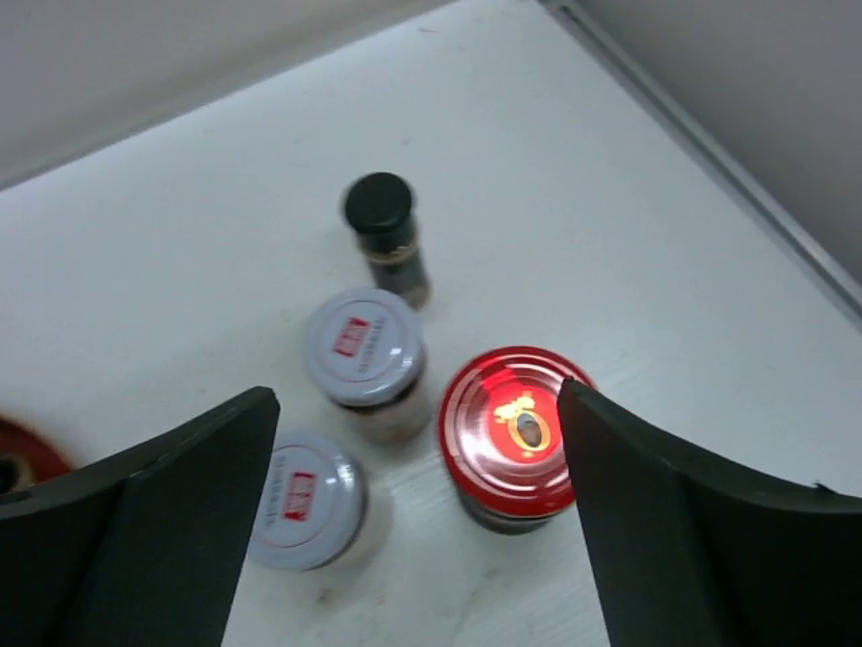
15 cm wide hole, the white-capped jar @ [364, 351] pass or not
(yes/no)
yes
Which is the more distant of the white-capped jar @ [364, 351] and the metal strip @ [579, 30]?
That's the metal strip.
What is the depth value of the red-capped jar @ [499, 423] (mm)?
Maybe 215 mm.
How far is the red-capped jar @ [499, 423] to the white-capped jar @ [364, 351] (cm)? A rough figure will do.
Close to 9 cm.
